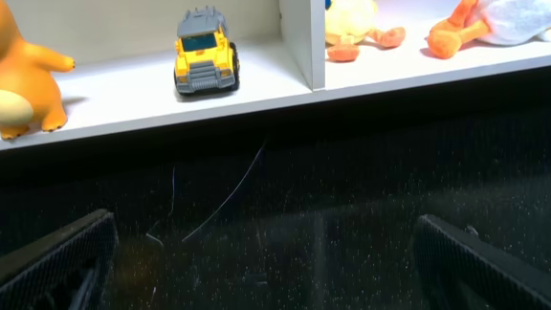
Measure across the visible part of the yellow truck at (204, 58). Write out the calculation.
Real size ≈ 7.8 cm
Endpoints: (200, 9), (208, 89)
Apparent size = √((208 − 200)² + (89 − 9)²) = 80 px
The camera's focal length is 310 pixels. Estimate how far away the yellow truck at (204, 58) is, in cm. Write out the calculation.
Depth = focal length × real size ÷ apparent size = 310 × 7.8 ÷ 80 = 30.2 cm
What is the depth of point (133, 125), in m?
0.303
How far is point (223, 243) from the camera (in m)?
0.280
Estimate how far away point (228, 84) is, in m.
0.302
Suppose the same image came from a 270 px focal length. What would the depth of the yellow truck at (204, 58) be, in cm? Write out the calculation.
Depth = focal length × real size ÷ apparent size = 270 × 7.8 ÷ 80 = 26.3 cm
